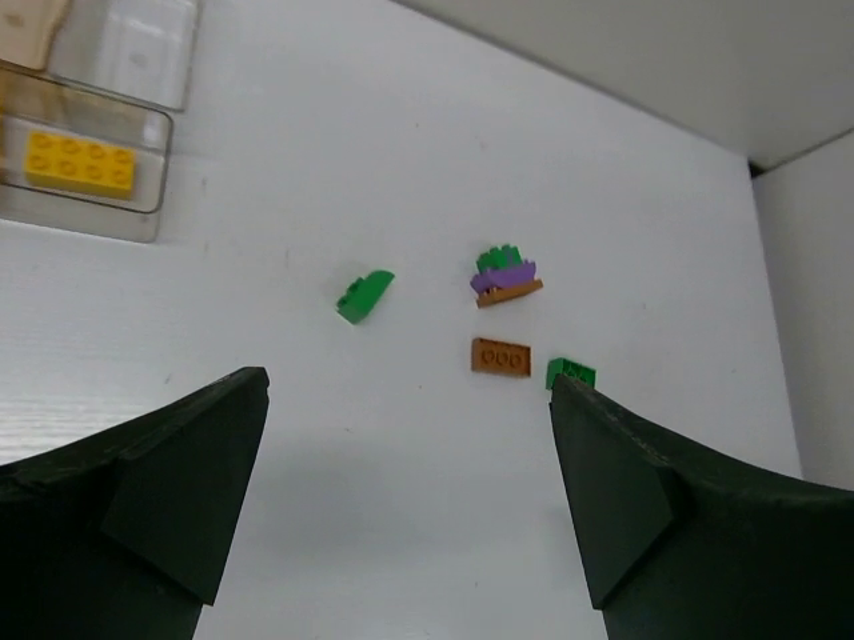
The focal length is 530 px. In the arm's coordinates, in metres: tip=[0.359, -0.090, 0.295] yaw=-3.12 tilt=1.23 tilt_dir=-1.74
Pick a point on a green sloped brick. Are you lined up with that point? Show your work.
Green sloped brick: pixel (364, 296)
Going straight down, the gripper lands at: (236, 443)
Error right in the picture ≈ 0.083 m
Error up in the picture ≈ 0.120 m
Picture right, in the arm's axes = (cos(yaw), sin(yaw)) = (cos(-3.12), sin(-3.12)) = (-1.000, -0.022)
Picture up, in the arm's axes = (-sin(yaw), cos(yaw)) = (0.022, -1.000)
Move = error right · picture right + error up · picture up = 0.083 · (-1.000, -0.022) + 0.120 · (0.022, -1.000) = (-0.080, -0.122) m
Goal = tip + move = (0.359, -0.090) + (-0.080, -0.122) = (0.279, -0.212) m
Distance to move = √((-0.080)² + (-0.122)²) = 0.146 m
Lined up (within 0.02 m)? 0.146 ≥ 0.02, so no
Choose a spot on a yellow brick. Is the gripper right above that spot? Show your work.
Yellow brick: pixel (79, 162)
Going straight down, the gripper lands at: (236, 443)
Error right in the picture ≈ -0.132 m
Error up in the picture ≈ 0.186 m
Picture right, in the arm's axes = (cos(yaw), sin(yaw)) = (cos(-3.12), sin(-3.12)) = (-1.000, -0.022)
Picture up, in the arm's axes = (-sin(yaw), cos(yaw)) = (0.022, -1.000)
Move = error right · picture right + error up · picture up = -0.132 · (-1.000, -0.022) + 0.186 · (0.022, -1.000) = (0.136, -0.183) m
Goal = tip + move = (0.359, -0.090) + (0.136, -0.183) = (0.495, -0.273) m
Distance to move = √(0.136² + (-0.183)²) = 0.228 m
Lined up (within 0.02 m)? 0.228 ≥ 0.02, so no
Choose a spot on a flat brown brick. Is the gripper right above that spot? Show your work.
Flat brown brick: pixel (499, 358)
Going straight down, the gripper lands at: (236, 443)
Error right in the picture ≈ 0.235 m
Error up in the picture ≈ 0.093 m
Picture right, in the arm's axes = (cos(yaw), sin(yaw)) = (cos(-3.12), sin(-3.12)) = (-1.000, -0.022)
Picture up, in the arm's axes = (-sin(yaw), cos(yaw)) = (0.022, -1.000)
Move = error right · picture right + error up · picture up = 0.235 · (-1.000, -0.022) + 0.093 · (0.022, -1.000) = (-0.233, -0.098) m
Goal = tip + move = (0.359, -0.090) + (-0.233, -0.098) = (0.126, -0.188) m
Distance to move = √((-0.233)² + (-0.098)²) = 0.253 m
Lined up (within 0.02 m)? 0.253 ≥ 0.02, so no
